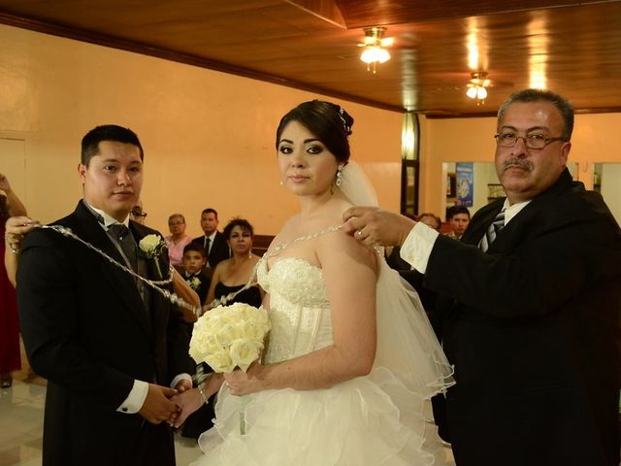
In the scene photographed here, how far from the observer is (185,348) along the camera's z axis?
101 inches

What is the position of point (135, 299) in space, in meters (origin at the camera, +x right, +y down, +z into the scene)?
(-0.60, 0.23, 2.23)

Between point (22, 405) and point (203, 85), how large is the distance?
529cm

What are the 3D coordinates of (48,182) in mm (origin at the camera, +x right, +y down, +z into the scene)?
(-2916, -566, 7277)

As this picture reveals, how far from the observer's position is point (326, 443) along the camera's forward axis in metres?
1.95

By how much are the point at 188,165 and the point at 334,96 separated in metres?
4.15

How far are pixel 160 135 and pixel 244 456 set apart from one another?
720cm

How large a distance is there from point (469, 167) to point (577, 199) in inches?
608

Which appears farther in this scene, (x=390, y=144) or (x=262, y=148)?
(x=390, y=144)

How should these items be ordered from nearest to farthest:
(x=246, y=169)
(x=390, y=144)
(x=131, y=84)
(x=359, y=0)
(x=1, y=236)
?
(x=1, y=236)
(x=359, y=0)
(x=131, y=84)
(x=246, y=169)
(x=390, y=144)

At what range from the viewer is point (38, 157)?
23.5 ft

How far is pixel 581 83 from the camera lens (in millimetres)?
11086

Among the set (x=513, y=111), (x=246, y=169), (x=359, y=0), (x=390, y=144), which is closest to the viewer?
(x=513, y=111)

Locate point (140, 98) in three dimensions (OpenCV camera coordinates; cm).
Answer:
(-218, -172, 838)

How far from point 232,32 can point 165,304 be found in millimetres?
5916

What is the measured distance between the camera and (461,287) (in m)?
1.74

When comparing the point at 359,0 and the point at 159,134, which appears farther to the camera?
the point at 159,134

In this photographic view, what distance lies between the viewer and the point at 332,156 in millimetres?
2121

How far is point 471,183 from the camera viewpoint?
17000mm

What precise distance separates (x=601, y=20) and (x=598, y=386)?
6126 mm

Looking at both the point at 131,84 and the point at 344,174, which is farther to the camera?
the point at 131,84

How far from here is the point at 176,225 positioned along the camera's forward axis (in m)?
8.17

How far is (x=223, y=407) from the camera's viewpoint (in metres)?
2.23
